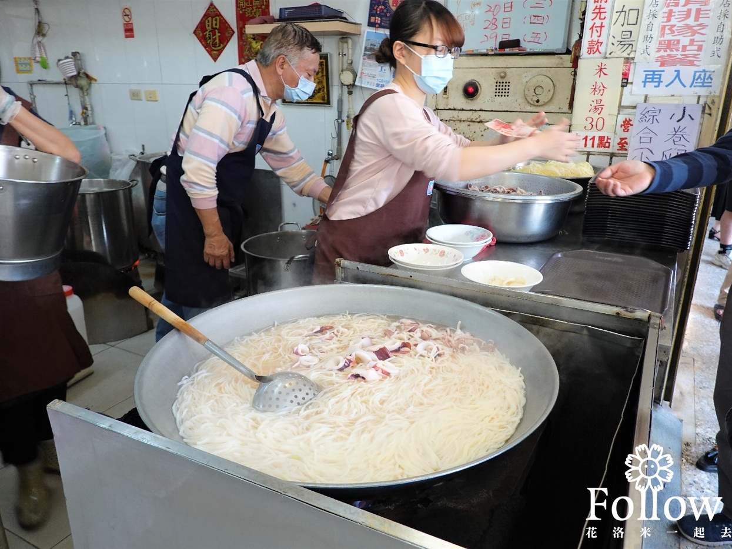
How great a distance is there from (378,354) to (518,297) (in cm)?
47

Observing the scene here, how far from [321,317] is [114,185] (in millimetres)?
3799

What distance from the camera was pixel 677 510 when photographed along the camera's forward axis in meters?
2.57

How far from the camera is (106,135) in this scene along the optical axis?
5994 millimetres

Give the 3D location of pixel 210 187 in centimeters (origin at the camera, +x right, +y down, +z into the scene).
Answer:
(-84, -47, 273)

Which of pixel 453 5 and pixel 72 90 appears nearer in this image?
pixel 453 5

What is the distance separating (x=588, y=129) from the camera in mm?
3569

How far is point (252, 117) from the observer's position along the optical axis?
9.09ft

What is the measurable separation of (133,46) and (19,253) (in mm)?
4364

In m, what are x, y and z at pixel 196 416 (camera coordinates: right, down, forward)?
(-0.39, 0.33, 1.17)

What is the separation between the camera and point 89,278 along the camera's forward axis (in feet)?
13.2

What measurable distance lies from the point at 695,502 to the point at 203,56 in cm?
537

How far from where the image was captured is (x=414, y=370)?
1.40 metres

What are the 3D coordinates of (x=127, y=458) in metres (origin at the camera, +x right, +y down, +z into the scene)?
(-0.42, 0.32, 0.89)

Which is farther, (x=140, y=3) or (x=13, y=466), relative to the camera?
(x=140, y=3)

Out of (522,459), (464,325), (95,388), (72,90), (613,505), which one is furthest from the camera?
(72,90)

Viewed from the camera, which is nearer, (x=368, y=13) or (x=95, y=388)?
(x=95, y=388)

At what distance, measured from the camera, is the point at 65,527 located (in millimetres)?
2428

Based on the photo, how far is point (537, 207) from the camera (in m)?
2.41

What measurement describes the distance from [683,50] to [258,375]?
3426 millimetres

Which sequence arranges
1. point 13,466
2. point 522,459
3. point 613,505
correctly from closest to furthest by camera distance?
point 613,505 → point 522,459 → point 13,466

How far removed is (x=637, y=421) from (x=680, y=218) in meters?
1.82

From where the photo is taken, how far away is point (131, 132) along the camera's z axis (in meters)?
5.86
